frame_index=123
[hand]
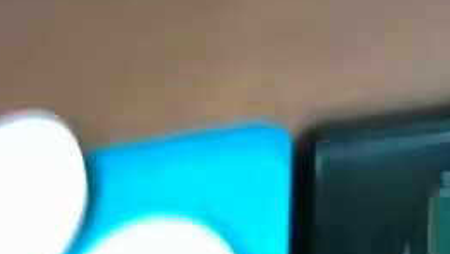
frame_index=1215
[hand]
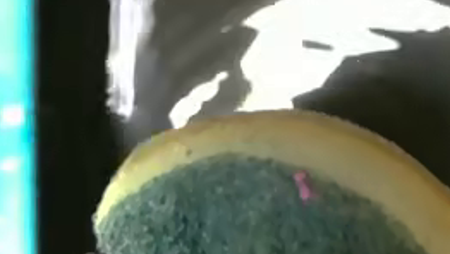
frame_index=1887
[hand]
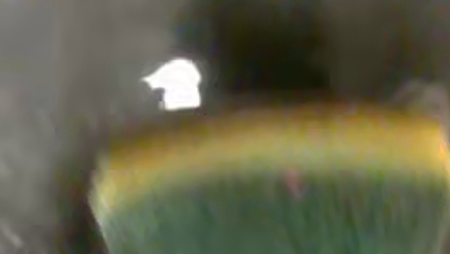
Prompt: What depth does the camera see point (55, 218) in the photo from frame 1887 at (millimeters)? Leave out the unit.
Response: 110

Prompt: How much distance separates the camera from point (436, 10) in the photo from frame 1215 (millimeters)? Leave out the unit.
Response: 148

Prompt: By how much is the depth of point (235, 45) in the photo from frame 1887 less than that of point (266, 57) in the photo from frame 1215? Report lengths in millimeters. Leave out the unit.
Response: 62

